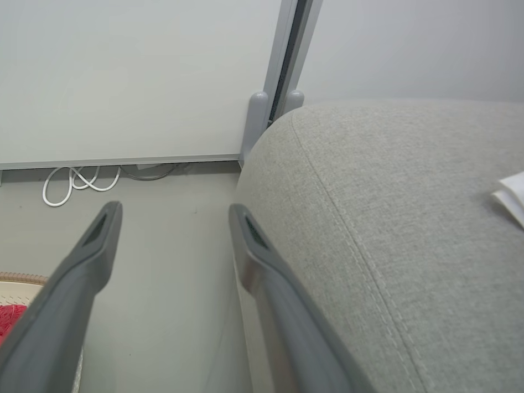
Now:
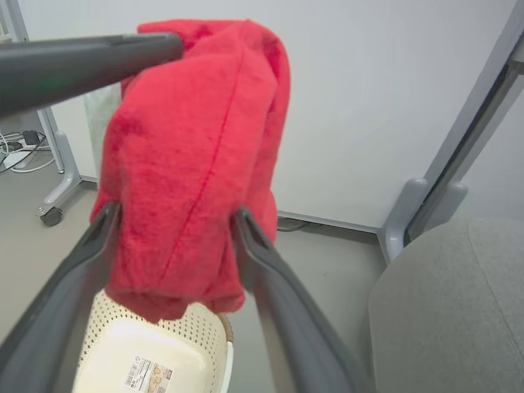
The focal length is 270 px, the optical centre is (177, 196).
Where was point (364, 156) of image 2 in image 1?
[203, 77]
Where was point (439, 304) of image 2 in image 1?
[271, 202]
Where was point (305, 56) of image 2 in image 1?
out of view
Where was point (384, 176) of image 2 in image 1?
[228, 96]
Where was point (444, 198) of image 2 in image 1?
[285, 109]
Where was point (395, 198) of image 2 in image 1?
[245, 119]
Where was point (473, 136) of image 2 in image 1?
[297, 37]
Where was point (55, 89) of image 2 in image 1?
moved
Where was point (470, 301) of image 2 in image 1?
[296, 187]
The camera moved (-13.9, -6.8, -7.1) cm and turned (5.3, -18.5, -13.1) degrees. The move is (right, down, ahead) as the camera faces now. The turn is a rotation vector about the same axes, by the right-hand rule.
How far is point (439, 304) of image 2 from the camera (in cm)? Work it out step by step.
In image 1: (271, 202)
Lens distortion: too large to triangulate
Depth ≈ 30.8 cm
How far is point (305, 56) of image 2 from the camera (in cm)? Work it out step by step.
In image 1: out of view, so can't triangulate
Depth ≈ 50.9 cm
